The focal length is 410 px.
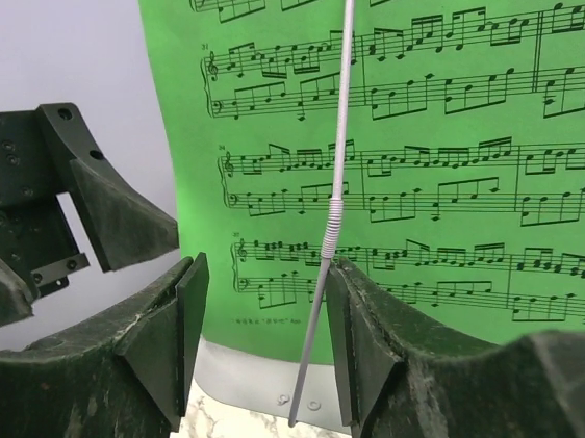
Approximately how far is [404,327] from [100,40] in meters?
0.720

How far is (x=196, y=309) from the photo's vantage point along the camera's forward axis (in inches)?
5.12

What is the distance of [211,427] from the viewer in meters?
0.656

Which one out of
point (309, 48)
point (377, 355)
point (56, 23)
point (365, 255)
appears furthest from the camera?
point (56, 23)

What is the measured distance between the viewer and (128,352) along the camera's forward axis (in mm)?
74

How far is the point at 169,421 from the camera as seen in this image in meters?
0.099

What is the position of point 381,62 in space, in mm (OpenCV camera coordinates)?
(31, -54, 141)

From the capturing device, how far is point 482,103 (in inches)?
5.34

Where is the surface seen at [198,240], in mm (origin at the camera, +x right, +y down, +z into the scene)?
(-45, 10, 193)

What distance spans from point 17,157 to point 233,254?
0.133 m

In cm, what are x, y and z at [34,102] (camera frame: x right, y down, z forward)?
(-39.9, -18.1, 61.5)

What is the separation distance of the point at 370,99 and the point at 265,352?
0.414ft

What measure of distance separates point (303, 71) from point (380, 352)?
11.5cm

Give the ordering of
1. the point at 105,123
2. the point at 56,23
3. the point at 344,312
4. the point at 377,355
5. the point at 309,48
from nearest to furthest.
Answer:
the point at 377,355
the point at 344,312
the point at 309,48
the point at 56,23
the point at 105,123

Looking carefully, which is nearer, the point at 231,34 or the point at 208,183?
the point at 231,34

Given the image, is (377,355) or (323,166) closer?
(377,355)

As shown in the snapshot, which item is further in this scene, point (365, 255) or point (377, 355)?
point (365, 255)

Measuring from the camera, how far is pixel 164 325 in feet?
0.316

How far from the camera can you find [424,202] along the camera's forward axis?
0.505 feet

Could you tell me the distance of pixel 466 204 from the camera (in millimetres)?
149

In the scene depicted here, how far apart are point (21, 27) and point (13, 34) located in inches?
0.62

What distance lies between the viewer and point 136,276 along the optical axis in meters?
0.859
